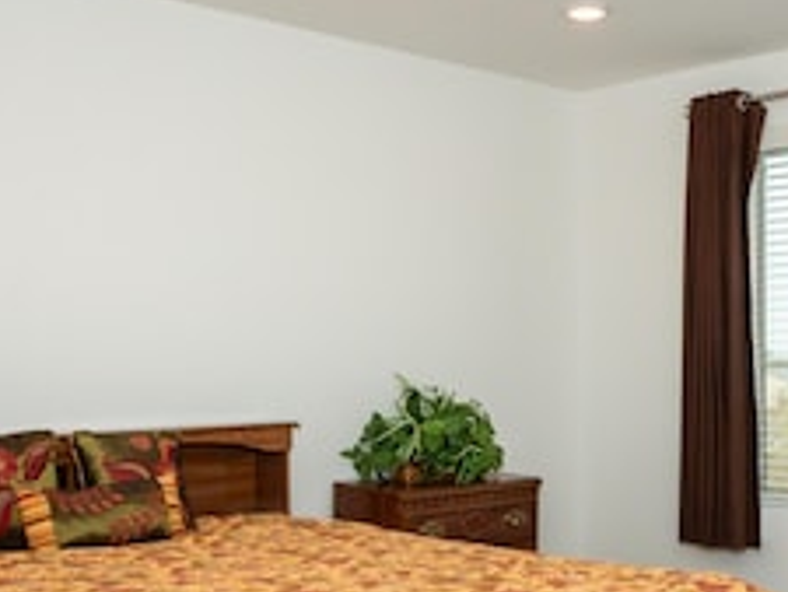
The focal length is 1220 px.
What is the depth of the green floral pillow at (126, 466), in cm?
360.2
